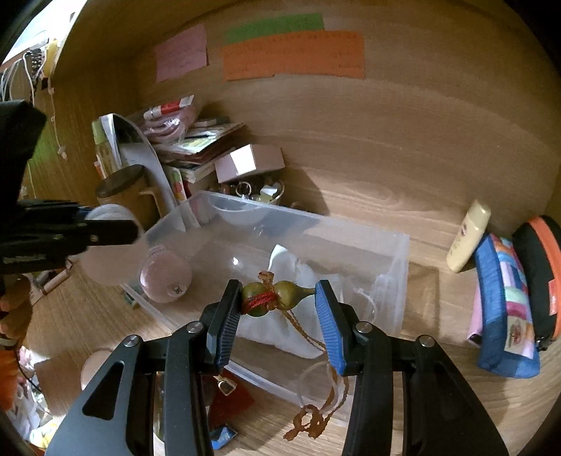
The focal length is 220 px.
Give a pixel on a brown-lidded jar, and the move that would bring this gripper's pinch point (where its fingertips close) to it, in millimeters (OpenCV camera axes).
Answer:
(121, 184), offset (-214, -102, 102)

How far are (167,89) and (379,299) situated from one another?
0.46 m

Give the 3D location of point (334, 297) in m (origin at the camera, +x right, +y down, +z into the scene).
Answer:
(0.027, 0.031, 0.098)

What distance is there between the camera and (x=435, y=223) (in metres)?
0.23

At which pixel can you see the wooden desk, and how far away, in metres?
[386, 182], 0.245 metres

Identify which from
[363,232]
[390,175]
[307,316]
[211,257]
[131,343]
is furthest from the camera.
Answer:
[211,257]

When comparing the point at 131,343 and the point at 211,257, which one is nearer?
the point at 131,343

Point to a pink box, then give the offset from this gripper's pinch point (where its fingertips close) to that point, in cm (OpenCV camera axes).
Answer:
(249, 161), offset (-3.5, -12.1, 11.6)

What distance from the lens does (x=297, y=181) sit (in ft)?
1.01

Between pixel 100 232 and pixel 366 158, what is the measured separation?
0.28 m

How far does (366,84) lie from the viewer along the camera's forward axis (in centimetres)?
18.3

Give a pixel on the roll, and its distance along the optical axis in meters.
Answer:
[114, 264], 0.126 meters

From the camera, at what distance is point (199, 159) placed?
0.25 meters

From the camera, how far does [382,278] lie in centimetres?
20.0

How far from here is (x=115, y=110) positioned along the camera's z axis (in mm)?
289

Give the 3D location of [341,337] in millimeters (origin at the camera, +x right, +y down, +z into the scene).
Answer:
(24, 39, 71)

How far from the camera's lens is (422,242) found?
0.26 metres

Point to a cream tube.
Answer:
[468,235]

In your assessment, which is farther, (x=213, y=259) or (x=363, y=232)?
(x=213, y=259)

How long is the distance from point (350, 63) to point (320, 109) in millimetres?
72

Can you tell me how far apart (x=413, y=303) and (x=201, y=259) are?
0.26m

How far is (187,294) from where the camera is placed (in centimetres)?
22.3

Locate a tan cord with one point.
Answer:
[316, 414]
